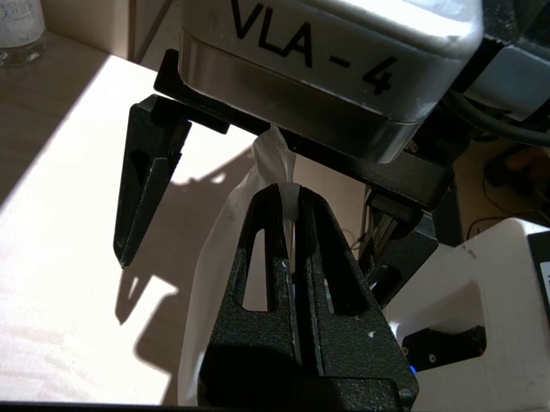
(1) Using depth, how far is the spot at pixel (79,138) from the spot at pixel (270,109)? In centimeters, please.
Solution: 26.1
(2) Estimate the true distance between the spot at pixel (65,177) and the spot at pixel (431,315). In centimeters, please.
Solution: 35.8
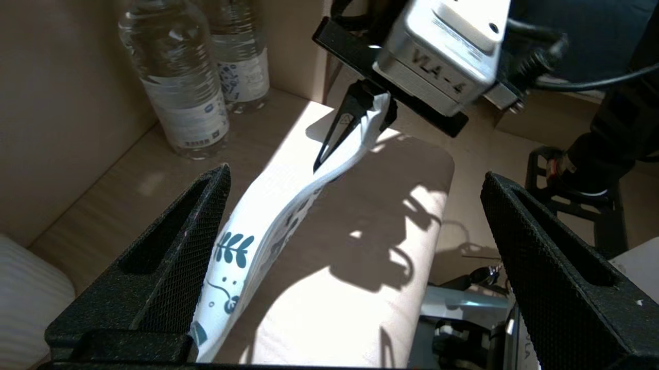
(3) Using depth, how far is the spot at pixel (147,59) from the spot at pixel (310,240)? In centimeters, please.
Solution: 21.3
(4) Estimate the true distance between the spot at pixel (243,124) and the spot at pixel (128,201). In centimeters, please.
Solution: 15.0
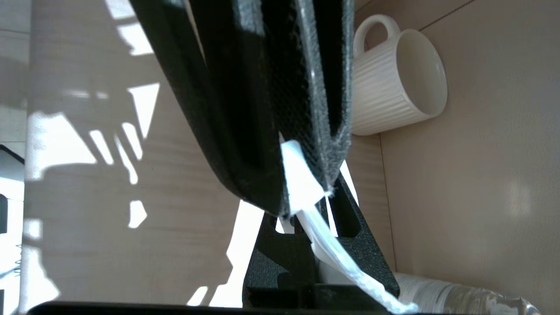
(5) Using depth, how far is the spot at pixel (130,262) from the white mug at (393,99)? In centimeters, please.
Solution: 26.2
(6) Estimate the true distance between the spot at pixel (91,33) and the spot at pixel (506,214). In centimeters, please.
Solution: 36.7
